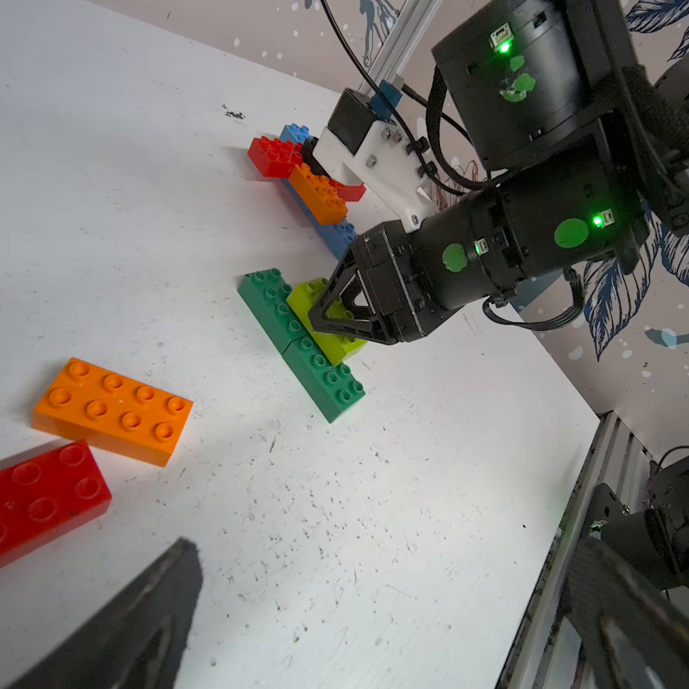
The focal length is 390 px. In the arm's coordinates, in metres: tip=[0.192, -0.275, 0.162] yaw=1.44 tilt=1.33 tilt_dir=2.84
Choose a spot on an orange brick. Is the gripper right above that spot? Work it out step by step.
Orange brick: pixel (101, 407)
Where the gripper would land: (200, 657)
Gap right in the image ≈ -0.085 m
Gap up in the image ≈ 0.086 m
Image right, in the arm's axes = (cos(yaw), sin(yaw)) = (cos(1.44), sin(1.44)) = (0.130, 0.991)
Image up, in the arm's axes = (-sin(yaw), cos(yaw)) = (-0.991, 0.130)
Move = gap right × image right + gap up × image up = -0.085 × (0.130, 0.991) + 0.086 × (-0.991, 0.130) = (-0.096, -0.073) m
Goal = tip + move = (0.192, -0.275) + (-0.096, -0.073) = (0.096, -0.348) m
Distance to move = √((-0.096)² + (-0.073)²) = 0.121 m
Lined up (within 0.02 m)? 0.121 ≥ 0.02, so no
